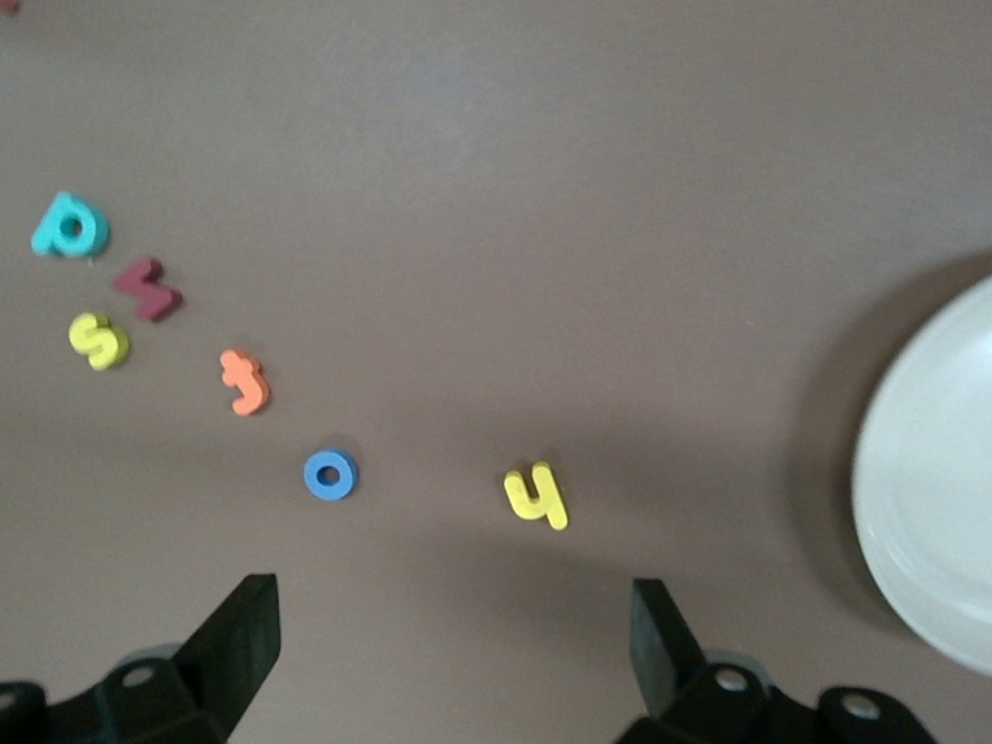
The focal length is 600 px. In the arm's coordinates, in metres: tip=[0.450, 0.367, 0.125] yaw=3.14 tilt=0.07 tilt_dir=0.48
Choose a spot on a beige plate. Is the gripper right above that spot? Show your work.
Beige plate: pixel (936, 482)
Where the gripper would land: (492, 455)
Error right in the image ≈ 0.210 m
Error up in the image ≈ -0.012 m
Image right, in the arm's axes = (cos(yaw), sin(yaw)) = (cos(3.14), sin(3.14)) = (-1.000, 0.002)
Image up, in the arm's axes = (-sin(yaw), cos(yaw)) = (-0.002, -1.000)
Move = error right × image right + error up × image up = 0.210 × (-1.000, 0.002) + (-0.012) × (-0.002, -1.000) = (-0.210, 0.012) m
Target = tip + move = (0.450, 0.367) + (-0.210, 0.012) = (0.240, 0.379) m
Distance to move = √((-0.210)² + 0.012²) = 0.210 m
Lined up (within 0.02 m)? 0.210 ≥ 0.02, so no
